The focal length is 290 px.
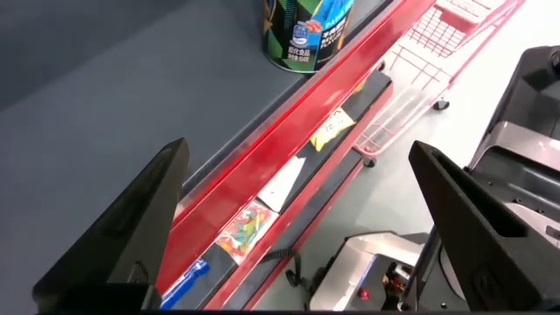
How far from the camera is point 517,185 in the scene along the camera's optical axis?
37.0 cm

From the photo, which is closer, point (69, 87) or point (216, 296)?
point (69, 87)

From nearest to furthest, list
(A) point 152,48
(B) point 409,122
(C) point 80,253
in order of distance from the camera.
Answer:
(C) point 80,253 < (A) point 152,48 < (B) point 409,122

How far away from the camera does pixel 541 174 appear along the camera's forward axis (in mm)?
366

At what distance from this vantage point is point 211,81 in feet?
0.750

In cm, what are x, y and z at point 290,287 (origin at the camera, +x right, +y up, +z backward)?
(3.4, -43.5, -101.0)

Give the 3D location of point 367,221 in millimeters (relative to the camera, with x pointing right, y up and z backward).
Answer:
(358, -241, -1190)

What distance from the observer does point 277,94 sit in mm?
223

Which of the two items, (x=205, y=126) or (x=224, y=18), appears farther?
(x=224, y=18)

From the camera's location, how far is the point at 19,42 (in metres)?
0.244

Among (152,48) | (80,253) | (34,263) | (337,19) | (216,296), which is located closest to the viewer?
(80,253)

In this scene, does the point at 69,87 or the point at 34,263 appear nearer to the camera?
the point at 34,263

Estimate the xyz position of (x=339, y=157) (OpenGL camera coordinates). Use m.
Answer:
(0.147, 0.014, -0.721)

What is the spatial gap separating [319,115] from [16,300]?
0.230m

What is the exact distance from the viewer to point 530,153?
1.206 ft

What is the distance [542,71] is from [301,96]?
448 millimetres

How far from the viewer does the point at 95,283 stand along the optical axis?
0.223 ft

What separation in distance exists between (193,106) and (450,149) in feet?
4.604

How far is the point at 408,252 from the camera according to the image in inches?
36.17

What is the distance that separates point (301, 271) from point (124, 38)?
983 mm

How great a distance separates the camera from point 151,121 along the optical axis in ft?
0.687

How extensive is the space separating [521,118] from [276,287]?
85.2 cm

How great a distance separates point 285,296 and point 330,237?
0.285m
